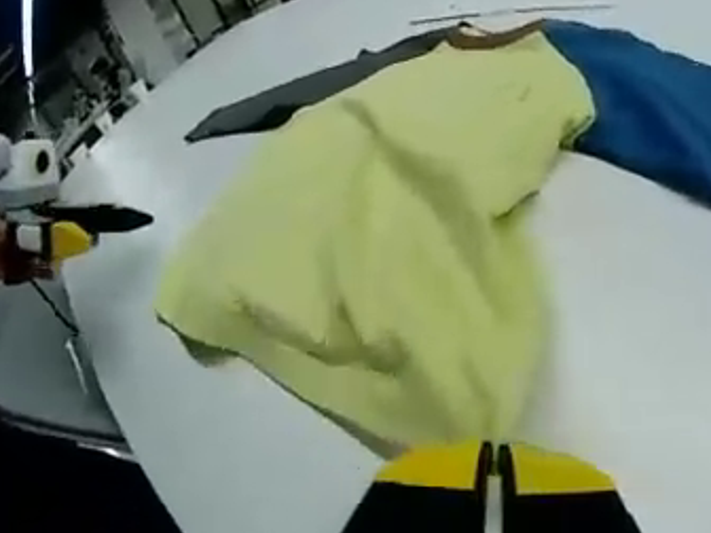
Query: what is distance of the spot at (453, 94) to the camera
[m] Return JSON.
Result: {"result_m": 0.322}
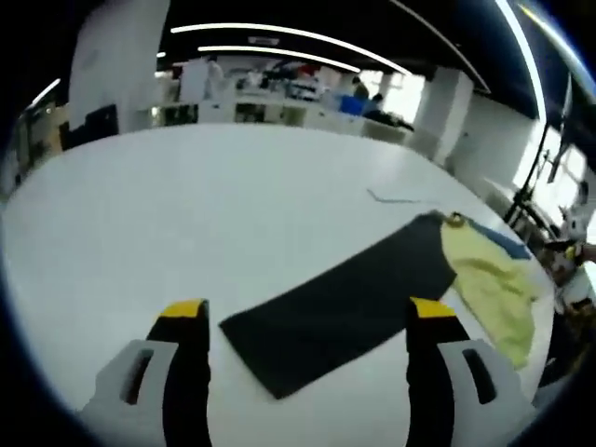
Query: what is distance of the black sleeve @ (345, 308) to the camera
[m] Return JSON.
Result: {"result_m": 0.184}
